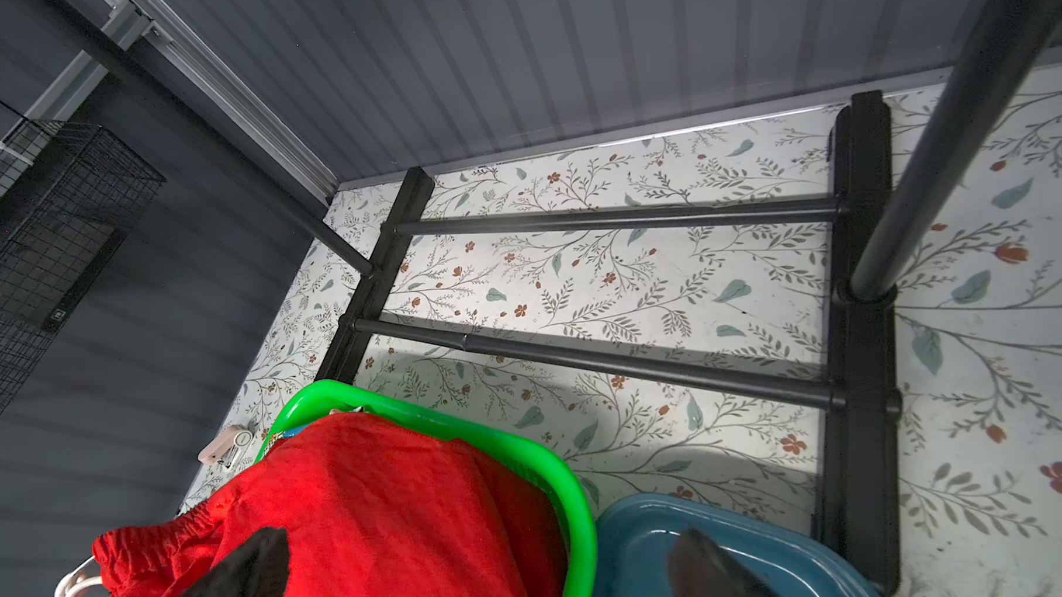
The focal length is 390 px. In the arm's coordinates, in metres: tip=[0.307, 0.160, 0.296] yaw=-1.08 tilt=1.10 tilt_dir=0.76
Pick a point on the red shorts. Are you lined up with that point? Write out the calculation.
Red shorts: at (377, 530)
Where the gripper would land if lowered vertically: (649, 584)
Offset right in the picture ≈ -0.115 m
Offset up in the picture ≈ 0.021 m
Picture right, in the arm's axes = (cos(yaw), sin(yaw)) = (cos(-1.08), sin(-1.08)) = (0.471, -0.882)
Picture up, in the arm's axes = (-sin(yaw), cos(yaw)) = (0.882, 0.471)
Move = offset right · picture right + offset up · picture up = -0.115 · (0.471, -0.882) + 0.021 · (0.882, 0.471) = (-0.036, 0.111) m
Goal = tip + move = (0.307, 0.160) + (-0.036, 0.111) = (0.271, 0.271) m
Length of the move = √((-0.036)² + 0.111²) = 0.117 m
Lined up (within 0.02 m)? 0.117 ≥ 0.02, so no
